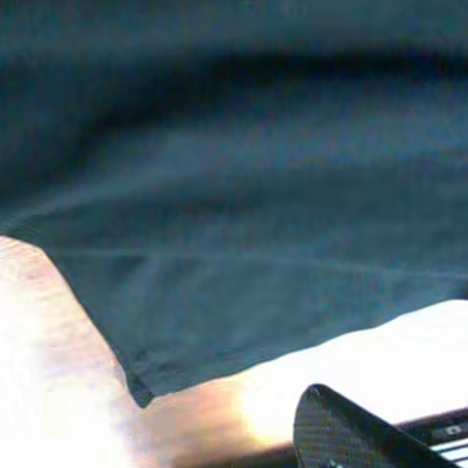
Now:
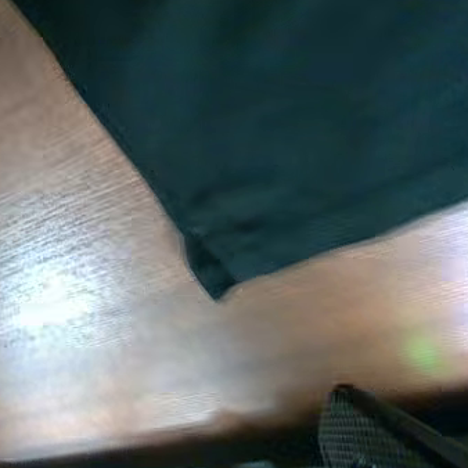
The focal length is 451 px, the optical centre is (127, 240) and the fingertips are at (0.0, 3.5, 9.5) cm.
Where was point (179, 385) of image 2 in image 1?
[105, 459]
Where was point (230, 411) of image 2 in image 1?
out of view
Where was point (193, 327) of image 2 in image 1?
[120, 422]
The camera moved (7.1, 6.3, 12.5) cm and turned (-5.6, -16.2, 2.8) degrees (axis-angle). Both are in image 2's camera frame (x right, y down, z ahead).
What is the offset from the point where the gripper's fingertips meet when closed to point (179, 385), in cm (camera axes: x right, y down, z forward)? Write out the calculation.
Match in image 1: (105, 459)
Lens distortion: small
With the camera's turn undone = (105, 459) rotated by (5.6, 16.2, -2.8) degrees = (242, 410)
Disparity in x = 242 − 179 = 63 px
Pixels from centre = 242 − 127 = 115 px
Depth = (focal length × move right − pixels from centre × move ahead) ÷ disparity = (451 × 7.1 − 115 × 12.5) ÷ 63 = (3202.1 − 1437.5) ÷ 63 = 1764.6 ÷ 63 = 28.0 cm
Right of the camera = (x − centre x) × depth ÷ focal length = (179 − 127) × 28.0 ÷ 451 = 3.2 cm
Down from the camera = (y − centre y) × depth ÷ focal length = (385 − 240) × 28.0 ÷ 451 = 9.0 cm
Offset = (right, down, depth) − fingertips = (3.2, 9.0, 28.0) − (0.0, 3.5, 9.5) = (3.2, 5.5, 18.5) cm
Would the fingertips close on that exact spot? no
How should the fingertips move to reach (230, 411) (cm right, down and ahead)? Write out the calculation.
Match in image 1: out of view, so can't triangulate
Depth ≈ 28.2 cm
Right of the camera = (x − centre x) × depth ÷ focal length = (230 − 127) × 28.2 ÷ 451 = 6.4 cm
Down from the camera = (y − centre y) × depth ÷ focal length = (411 − 240) × 28.2 ÷ 451 = 10.7 cm
Offset = (right, down, depth) − fingertips = (6.4, 10.7, 28.2) − (0.0, 3.5, 9.5) = (6.4, 7.2, 18.7) cm
Would the fingertips close on that exact spot? no
